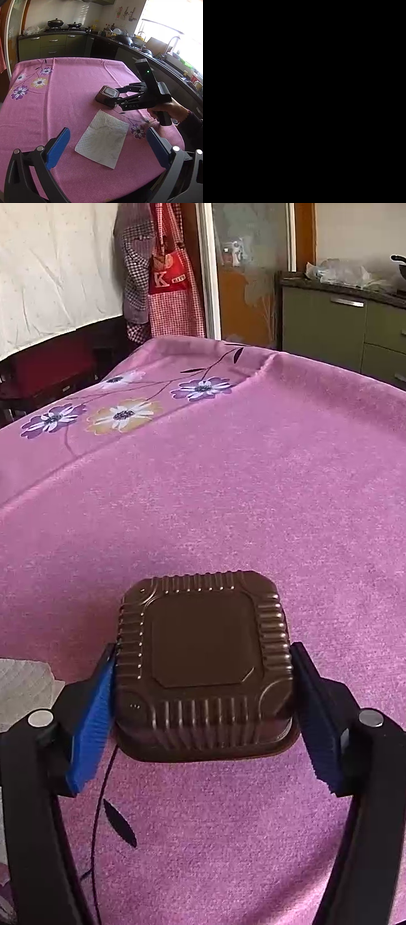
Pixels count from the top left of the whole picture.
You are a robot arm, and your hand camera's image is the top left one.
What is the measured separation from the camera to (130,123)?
253 millimetres

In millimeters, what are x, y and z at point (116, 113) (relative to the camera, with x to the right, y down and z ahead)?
(44, 35, 269)

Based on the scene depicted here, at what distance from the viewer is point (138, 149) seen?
19.7cm

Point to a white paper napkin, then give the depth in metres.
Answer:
[103,138], 0.201 metres

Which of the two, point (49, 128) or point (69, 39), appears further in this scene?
point (69, 39)

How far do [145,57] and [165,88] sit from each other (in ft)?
2.448

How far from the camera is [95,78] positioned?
1.250 ft

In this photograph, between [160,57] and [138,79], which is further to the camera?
[160,57]

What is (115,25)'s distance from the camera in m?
1.501

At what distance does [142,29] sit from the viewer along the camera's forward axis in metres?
1.223

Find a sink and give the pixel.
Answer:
(170, 67)

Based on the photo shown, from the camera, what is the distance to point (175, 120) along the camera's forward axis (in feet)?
1.279

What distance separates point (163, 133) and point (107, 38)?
135.8 cm

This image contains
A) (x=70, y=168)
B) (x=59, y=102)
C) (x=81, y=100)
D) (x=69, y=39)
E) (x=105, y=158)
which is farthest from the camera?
(x=69, y=39)

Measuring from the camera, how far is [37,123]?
186mm

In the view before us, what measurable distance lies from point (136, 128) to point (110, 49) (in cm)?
116.7

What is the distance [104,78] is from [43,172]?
38.5cm

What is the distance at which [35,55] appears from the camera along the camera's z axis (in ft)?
3.892

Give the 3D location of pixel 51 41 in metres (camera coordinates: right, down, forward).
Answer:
(-0.847, -0.991, 1.212)
